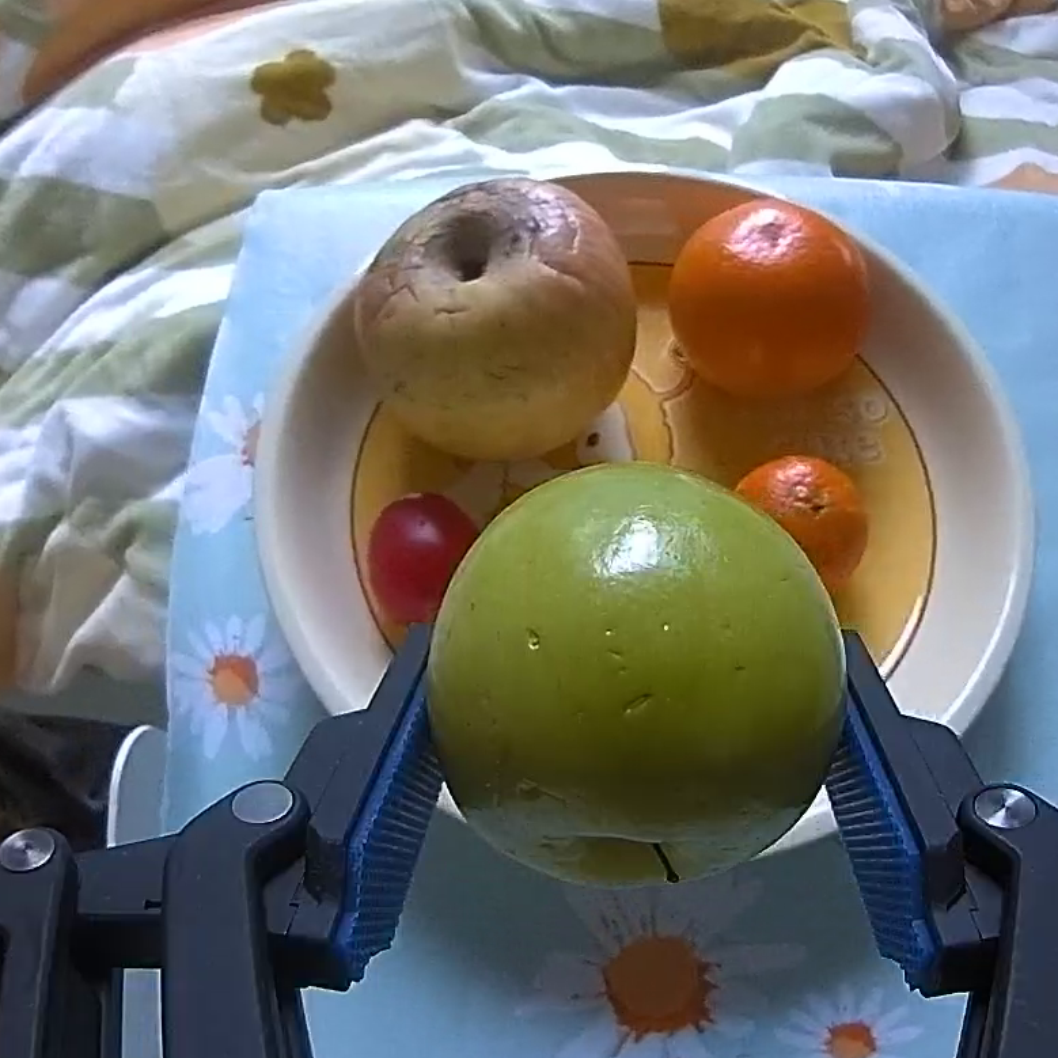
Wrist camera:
1. What's the range from the camera to the yellowish apple at (492, 333)?
A: 0.180 metres
B: 0.301 metres
A
2. What's the z-distance of the red cherry tomato at (420, 542) from the camera?
A: 0.346 metres
B: 0.189 metres
C: 0.634 metres
B
3. Which is farther from the spot the photo was taken from, the cream bowl at (981, 443) or the striped duvet at (438, 10)?
A: the cream bowl
B: the striped duvet
B
4. Taking depth into account, what's the distance between the cream bowl at (981, 443) and the yellowish apple at (492, 333)?
A: 0.037 metres
B: 0.135 metres
C: 0.070 metres
B
5. What's the depth of the green apple at (637, 659) in this frame?
A: 0.047 metres
B: 0.133 metres
C: 0.079 metres
D: 0.224 metres
C
